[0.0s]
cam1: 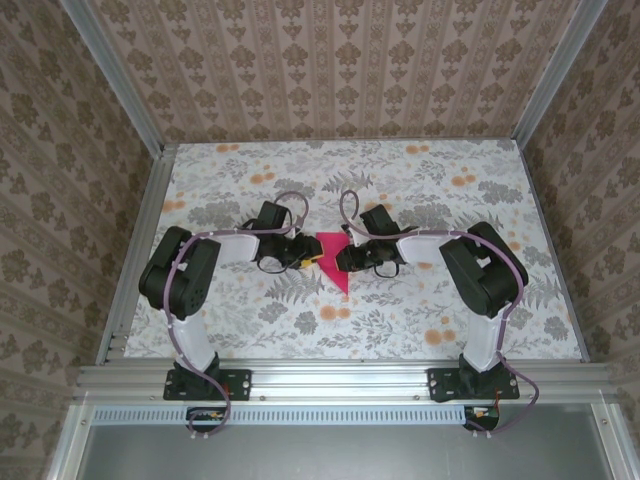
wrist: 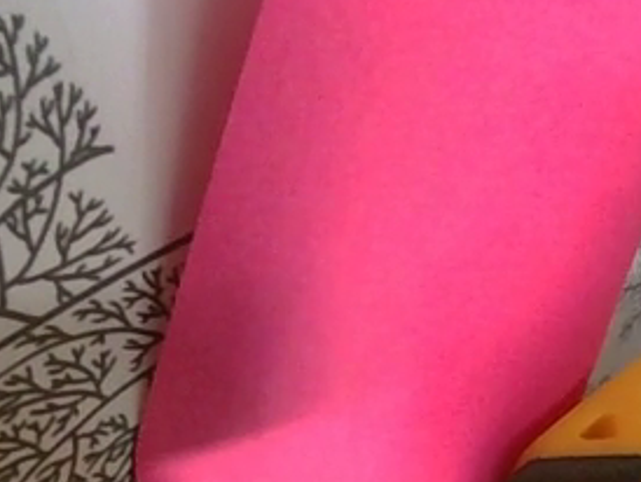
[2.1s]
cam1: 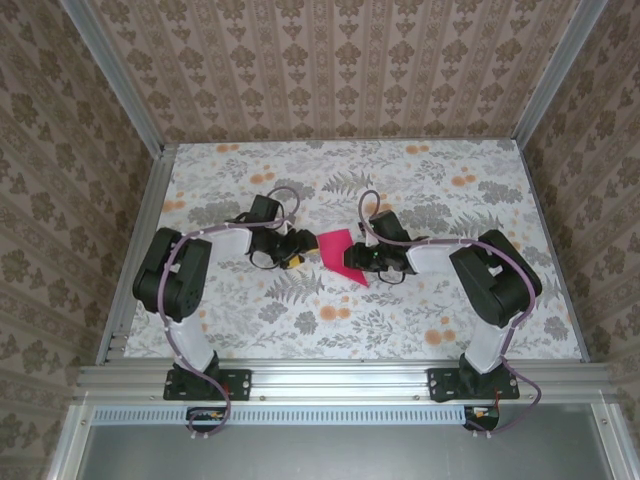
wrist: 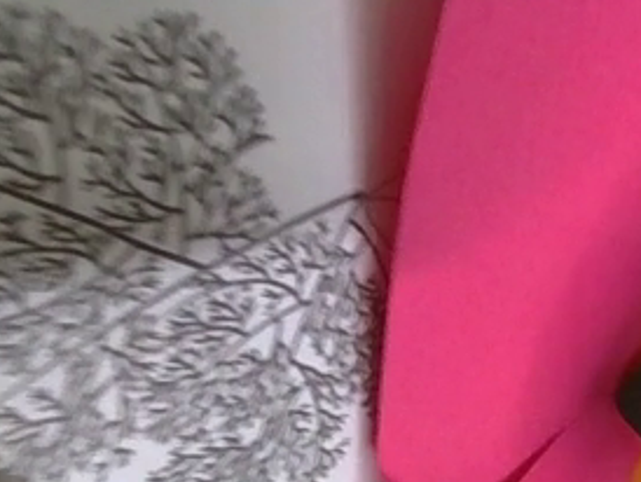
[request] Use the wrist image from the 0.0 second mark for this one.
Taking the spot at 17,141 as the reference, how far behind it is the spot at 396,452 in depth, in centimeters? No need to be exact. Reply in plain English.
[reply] It's 5 cm farther away.
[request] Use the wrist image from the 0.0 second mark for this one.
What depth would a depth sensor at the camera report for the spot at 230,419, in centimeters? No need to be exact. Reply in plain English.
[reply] 10 cm or so.
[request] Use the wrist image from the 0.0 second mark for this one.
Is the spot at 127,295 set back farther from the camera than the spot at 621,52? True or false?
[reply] False
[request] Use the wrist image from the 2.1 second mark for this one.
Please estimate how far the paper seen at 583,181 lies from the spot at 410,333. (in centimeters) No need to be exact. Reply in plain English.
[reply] Just about 4 cm.
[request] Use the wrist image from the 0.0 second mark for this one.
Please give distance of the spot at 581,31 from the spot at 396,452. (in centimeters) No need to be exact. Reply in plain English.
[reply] Somewhere around 6 cm.
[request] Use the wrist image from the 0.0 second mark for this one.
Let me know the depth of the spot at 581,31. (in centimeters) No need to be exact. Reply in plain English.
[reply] That's 11 cm.
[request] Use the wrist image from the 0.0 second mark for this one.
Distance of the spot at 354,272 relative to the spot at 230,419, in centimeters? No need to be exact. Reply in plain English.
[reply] Best guess: 2 cm.
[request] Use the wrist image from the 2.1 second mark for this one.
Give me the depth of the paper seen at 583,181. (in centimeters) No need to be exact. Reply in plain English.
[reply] I'd estimate 14 cm.
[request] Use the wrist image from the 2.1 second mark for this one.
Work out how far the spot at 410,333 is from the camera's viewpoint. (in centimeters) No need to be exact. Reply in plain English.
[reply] 13 cm from the camera.
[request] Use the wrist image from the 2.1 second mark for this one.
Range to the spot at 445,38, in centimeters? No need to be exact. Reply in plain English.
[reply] About 11 cm.
